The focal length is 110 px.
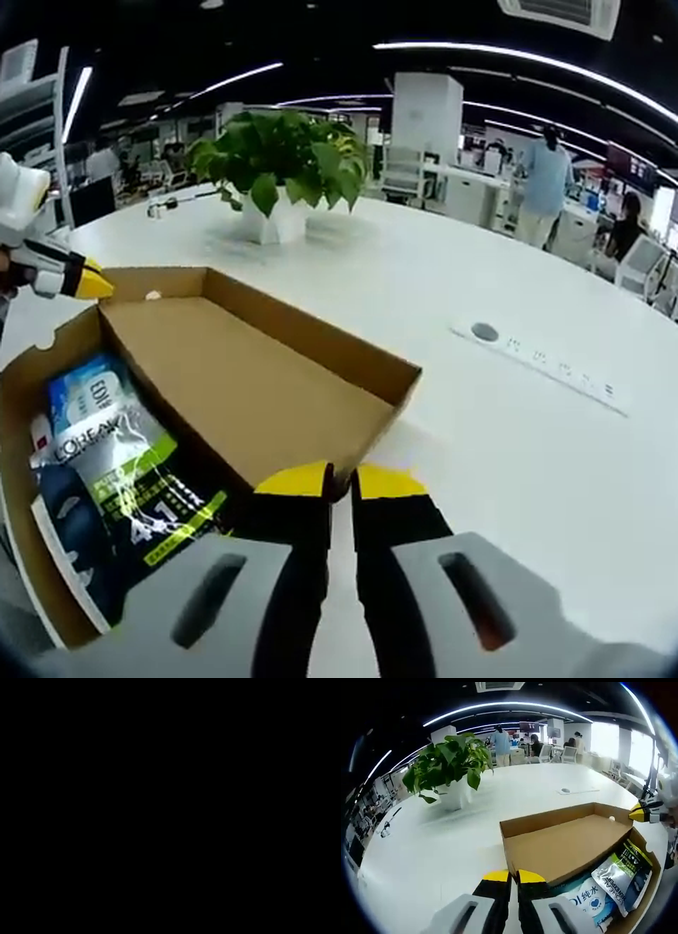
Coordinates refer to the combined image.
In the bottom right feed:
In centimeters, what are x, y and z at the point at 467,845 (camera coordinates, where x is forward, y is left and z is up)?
(27.5, 12.9, -7.1)

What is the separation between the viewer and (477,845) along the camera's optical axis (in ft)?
0.894

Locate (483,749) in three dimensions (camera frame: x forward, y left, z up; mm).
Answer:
(330, 110, 248)

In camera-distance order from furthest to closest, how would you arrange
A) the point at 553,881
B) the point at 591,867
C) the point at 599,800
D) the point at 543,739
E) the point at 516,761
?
the point at 543,739, the point at 516,761, the point at 599,800, the point at 591,867, the point at 553,881

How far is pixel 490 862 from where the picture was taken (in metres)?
0.234

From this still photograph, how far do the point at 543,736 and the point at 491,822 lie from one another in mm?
3957

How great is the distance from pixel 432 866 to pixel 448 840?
98 millimetres

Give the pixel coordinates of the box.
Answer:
(653, 859)

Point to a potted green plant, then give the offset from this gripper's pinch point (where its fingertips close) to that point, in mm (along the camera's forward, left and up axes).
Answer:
[449, 768], offset (143, 195, 201)

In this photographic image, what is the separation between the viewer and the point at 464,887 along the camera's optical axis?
0.603 ft

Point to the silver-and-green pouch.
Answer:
[617,876]

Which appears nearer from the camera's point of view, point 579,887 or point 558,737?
point 579,887

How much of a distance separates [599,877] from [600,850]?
4.9cm

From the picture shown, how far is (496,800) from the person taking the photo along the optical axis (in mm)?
440

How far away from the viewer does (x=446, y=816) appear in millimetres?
384

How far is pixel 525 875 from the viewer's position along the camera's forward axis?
8.9 centimetres

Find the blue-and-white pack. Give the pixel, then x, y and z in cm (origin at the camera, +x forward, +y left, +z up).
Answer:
(586, 900), at (11.3, -11.5, -13.2)

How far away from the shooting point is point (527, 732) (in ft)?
7.972

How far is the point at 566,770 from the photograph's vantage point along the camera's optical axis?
0.746 meters

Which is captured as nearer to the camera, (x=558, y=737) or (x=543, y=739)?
(x=558, y=737)

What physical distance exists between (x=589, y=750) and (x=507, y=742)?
3.979m
